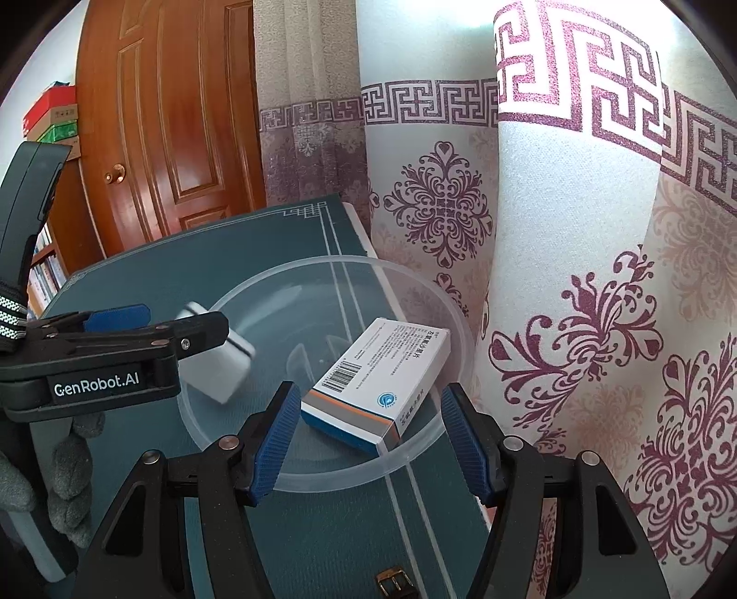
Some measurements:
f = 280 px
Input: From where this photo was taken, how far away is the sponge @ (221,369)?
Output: 6.1 inches
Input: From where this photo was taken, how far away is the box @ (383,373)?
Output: 7.0 inches
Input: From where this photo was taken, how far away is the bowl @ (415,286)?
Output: 10.1 inches
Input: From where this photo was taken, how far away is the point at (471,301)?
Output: 12.3 inches
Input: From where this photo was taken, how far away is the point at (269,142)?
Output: 17.9 inches
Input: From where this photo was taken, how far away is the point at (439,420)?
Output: 5.7 inches
